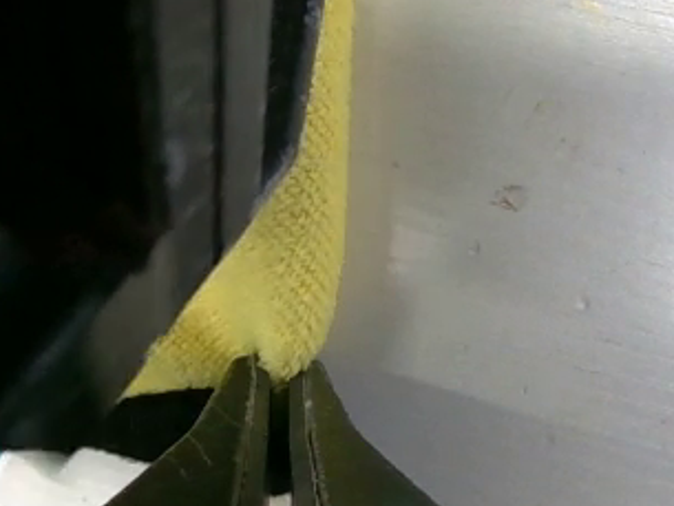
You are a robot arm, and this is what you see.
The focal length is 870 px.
is the camera less than 1.8 in away from pixel (312, 498)
Answer in JSON.
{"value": false}
Distance of pixel (226, 473) relative to pixel (381, 277) in inches? Roughly is fine. Answer in JSON.
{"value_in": 2}
What distance is pixel (420, 107) from the camera at in inches? Roughly is fine. Answer in JSON.
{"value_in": 5}
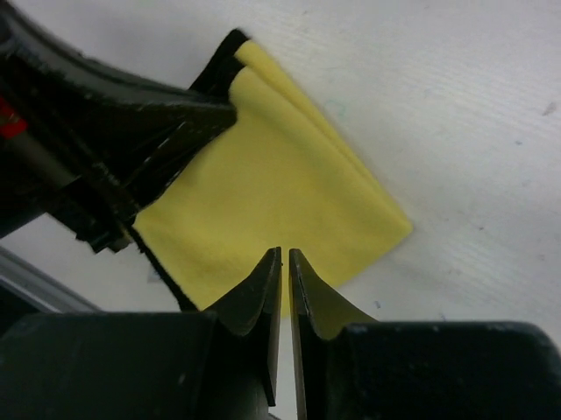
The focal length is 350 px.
is the camera less than 20 in away from pixel (102, 18)
Answer in JSON.
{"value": true}
Distance of pixel (219, 393) relative to pixel (449, 307) in inches? Roughly is fine. Answer in JSON.
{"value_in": 8}
What distance is pixel (347, 88) from the camera at in inches? Roughly is fine. Answer in JSON.
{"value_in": 8}
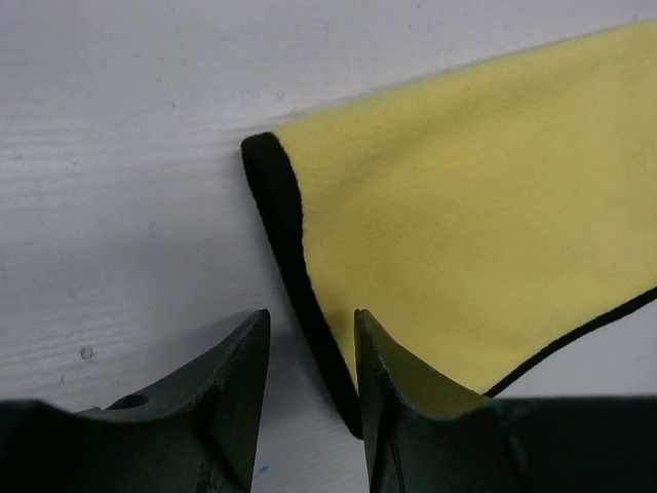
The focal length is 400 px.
is the camera less than 4 in away from pixel (78, 379)
Answer in JSON.
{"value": false}
Distance of pixel (488, 381) relative to pixel (623, 269) in inches? Roughly is fine. Answer in JSON.
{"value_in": 4}
What distance is pixel (488, 381) from the camera at in inches? Roughly is fine. Answer in JSON.
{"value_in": 8}
